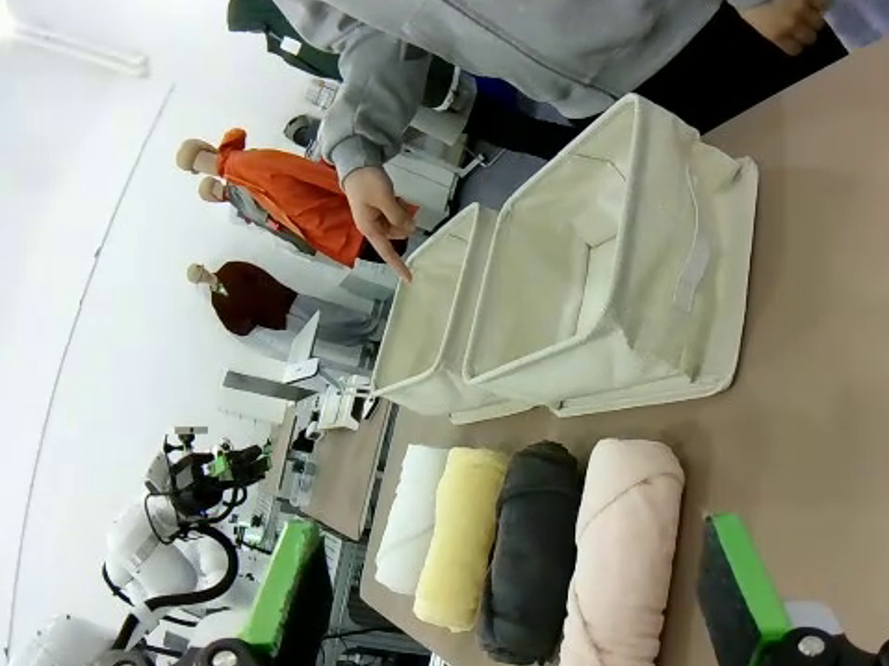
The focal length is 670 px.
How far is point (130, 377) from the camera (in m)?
4.096
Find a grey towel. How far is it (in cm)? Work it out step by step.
Position in the image: (528, 550)
Edges: (514, 665), (551, 442)
Span in pixels = sqrt((551 - 514)**2 + (665 - 442)**2) = 226 px
True span ~ 21.4 cm
Distance = focal length * true span / span in pixels = 670 * 21.4 / 226 = 63.4 cm
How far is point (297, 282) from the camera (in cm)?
497.9
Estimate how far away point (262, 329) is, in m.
4.829
